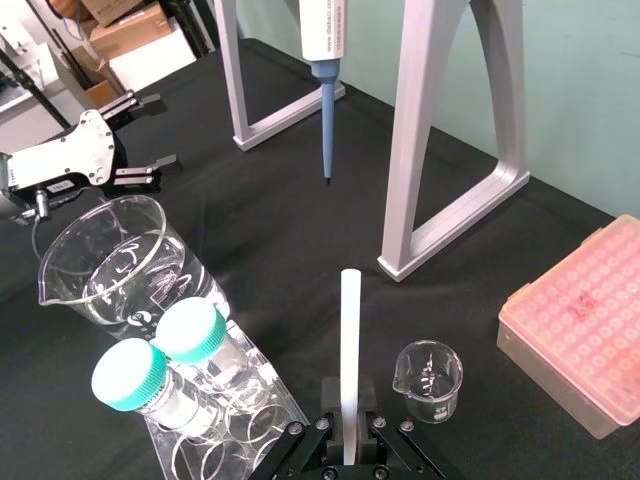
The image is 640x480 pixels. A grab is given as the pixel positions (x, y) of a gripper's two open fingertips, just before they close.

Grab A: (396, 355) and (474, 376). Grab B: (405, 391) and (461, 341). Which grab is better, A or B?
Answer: A

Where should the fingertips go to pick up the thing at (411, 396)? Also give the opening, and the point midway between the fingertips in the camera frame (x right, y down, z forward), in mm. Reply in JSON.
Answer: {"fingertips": [[380, 386], [478, 385]], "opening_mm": 62, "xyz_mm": [68, 91, 254]}

